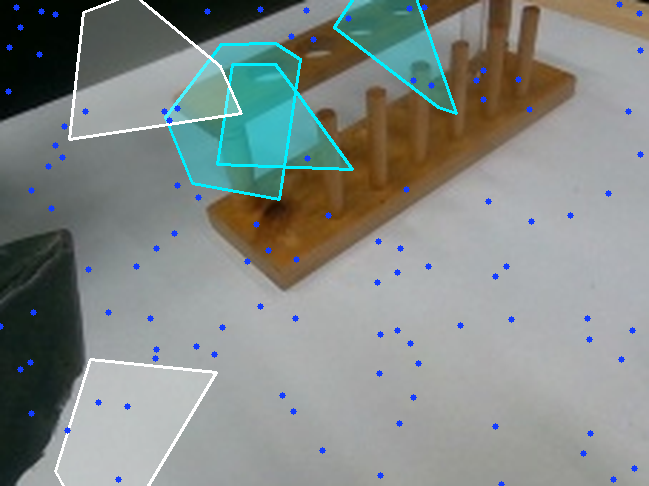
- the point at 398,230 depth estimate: 32.5 centimeters
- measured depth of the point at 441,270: 30.2 centimeters
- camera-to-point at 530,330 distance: 27.1 centimeters
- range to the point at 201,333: 28.9 centimeters
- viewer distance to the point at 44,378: 7.7 centimeters
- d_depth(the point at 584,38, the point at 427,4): 12.9 centimeters
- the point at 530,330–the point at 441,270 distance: 5.1 centimeters
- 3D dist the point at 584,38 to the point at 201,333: 35.6 centimeters
